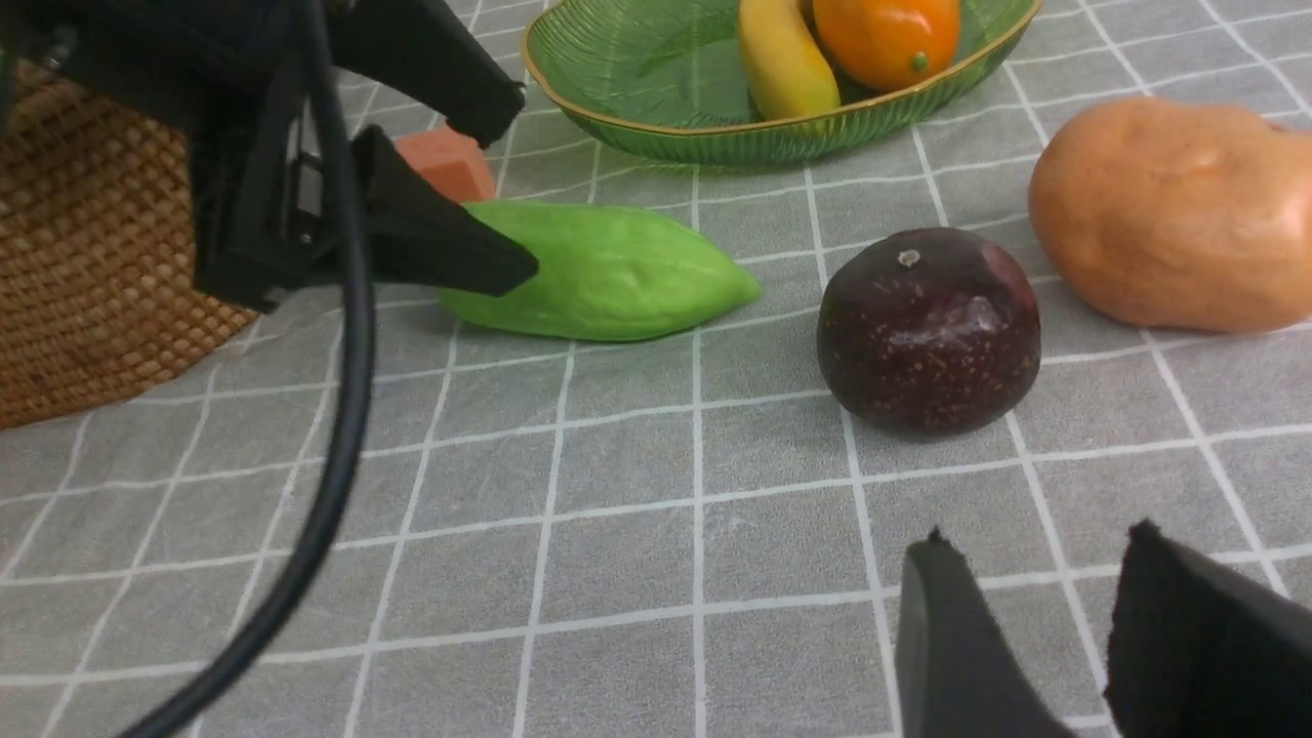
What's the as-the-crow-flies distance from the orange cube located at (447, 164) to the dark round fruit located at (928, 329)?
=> 23.7 centimetres
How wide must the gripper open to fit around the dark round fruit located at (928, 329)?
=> 6.2 centimetres
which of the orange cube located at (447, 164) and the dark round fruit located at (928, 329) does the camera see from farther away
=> the orange cube
